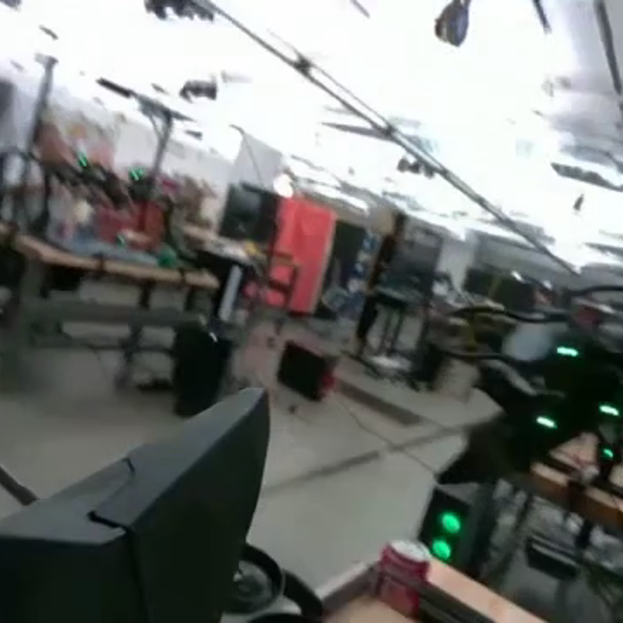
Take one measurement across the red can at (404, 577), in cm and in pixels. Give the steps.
Physical size ≈ 6.7 cm
Edge pixels: (377, 572), (426, 582)
Size in pixels = √((426 − 377)² + (582 − 572)²) = 50 px
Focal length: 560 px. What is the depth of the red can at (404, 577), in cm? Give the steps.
Distance = focal length × physical size ÷ size in pixels = 560 × 6.7 ÷ 50 = 75.0 cm
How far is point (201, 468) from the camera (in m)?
0.08
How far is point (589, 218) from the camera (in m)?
5.12
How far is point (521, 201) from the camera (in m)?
5.26
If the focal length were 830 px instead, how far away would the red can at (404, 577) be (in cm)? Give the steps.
Distance = focal length × physical size ÷ size in pixels = 830 × 6.7 ÷ 50 = 111.2 cm
